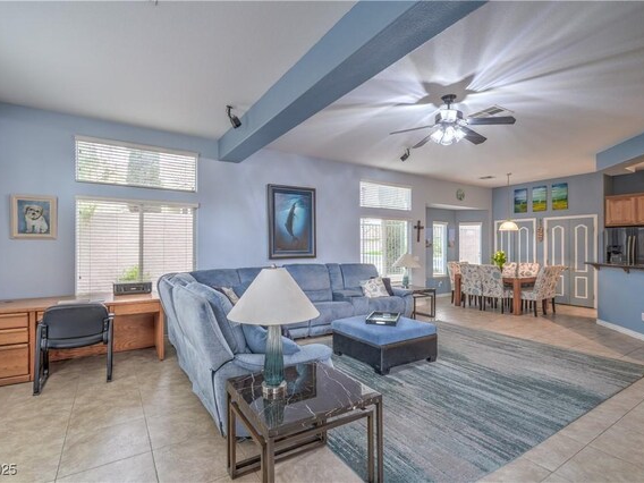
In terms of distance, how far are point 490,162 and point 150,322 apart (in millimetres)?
6241

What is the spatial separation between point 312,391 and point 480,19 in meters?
2.63

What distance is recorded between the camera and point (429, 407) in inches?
109

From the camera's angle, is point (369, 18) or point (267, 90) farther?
point (267, 90)

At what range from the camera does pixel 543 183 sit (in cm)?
817

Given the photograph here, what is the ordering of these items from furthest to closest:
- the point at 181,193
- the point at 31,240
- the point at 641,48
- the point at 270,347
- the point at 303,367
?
the point at 181,193, the point at 31,240, the point at 641,48, the point at 303,367, the point at 270,347

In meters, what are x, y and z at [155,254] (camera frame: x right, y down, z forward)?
(-2.25, 0.18, 4.54)

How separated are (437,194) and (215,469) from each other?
23.7ft

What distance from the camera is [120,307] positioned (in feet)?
12.0

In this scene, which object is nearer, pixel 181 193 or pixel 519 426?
pixel 519 426

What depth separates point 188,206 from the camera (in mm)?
4740

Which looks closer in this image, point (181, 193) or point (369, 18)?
point (369, 18)

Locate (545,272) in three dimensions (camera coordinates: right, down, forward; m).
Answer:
(4.15, 0.58, 6.36)

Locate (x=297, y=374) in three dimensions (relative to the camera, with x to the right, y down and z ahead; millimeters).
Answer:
(-149, 808, 2046)

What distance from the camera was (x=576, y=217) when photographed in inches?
300

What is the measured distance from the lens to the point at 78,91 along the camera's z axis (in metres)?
3.38

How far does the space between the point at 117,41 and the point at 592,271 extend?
9057mm

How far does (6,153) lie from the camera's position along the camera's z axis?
11.9ft

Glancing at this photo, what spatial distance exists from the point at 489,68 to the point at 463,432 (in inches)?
116

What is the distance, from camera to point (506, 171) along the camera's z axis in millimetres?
7128

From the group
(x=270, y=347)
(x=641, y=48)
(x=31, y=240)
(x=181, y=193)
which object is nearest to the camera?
(x=270, y=347)

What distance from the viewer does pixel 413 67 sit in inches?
115

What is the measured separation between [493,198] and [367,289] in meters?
5.62
